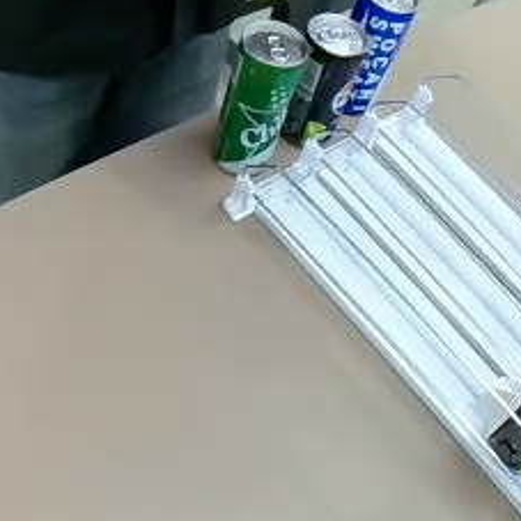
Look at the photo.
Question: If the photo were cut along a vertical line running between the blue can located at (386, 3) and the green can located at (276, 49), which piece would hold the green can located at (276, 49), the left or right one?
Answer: left

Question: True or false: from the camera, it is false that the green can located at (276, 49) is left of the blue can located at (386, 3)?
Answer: false

